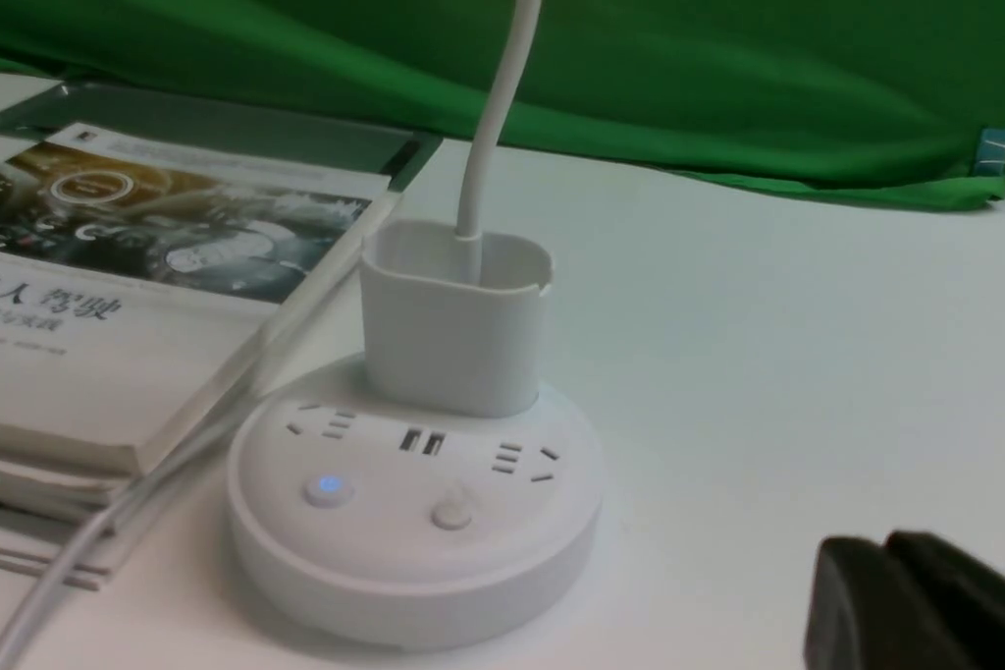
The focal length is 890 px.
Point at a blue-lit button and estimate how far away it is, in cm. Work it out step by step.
Position in the image: (327, 490)
Opposite edges: (304, 491), (353, 491)
Span in pixels = 353 - 304 = 49 px
Actual span: about 1.6 cm
Distance from the camera = focal length * actual span / span in pixels = 890 * 1.6 / 49 = 29.1 cm
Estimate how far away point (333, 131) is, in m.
0.54
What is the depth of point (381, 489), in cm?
30.1
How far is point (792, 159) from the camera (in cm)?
61.5
